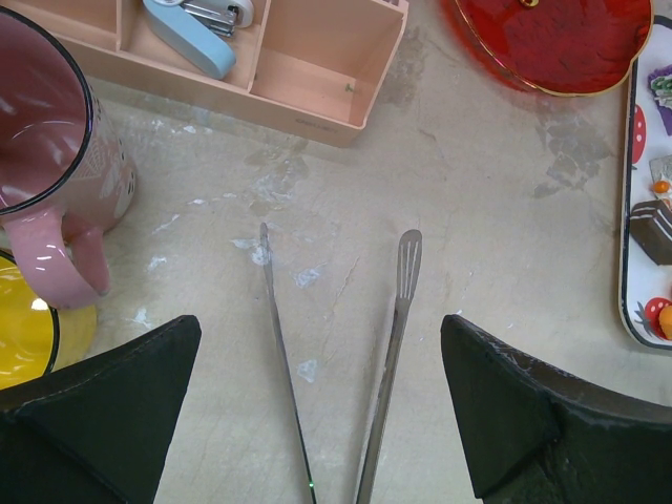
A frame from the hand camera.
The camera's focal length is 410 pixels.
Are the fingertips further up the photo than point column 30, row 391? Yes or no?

Yes

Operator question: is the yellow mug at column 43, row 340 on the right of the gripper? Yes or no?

No

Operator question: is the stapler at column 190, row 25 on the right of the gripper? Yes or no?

No

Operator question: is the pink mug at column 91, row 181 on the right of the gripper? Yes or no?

No

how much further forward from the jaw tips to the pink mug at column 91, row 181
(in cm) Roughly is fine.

About 7 cm

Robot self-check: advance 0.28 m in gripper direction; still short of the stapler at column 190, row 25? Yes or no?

No

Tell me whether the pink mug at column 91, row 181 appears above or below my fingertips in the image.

Above

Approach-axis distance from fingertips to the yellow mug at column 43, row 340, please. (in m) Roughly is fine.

About 0.05 m

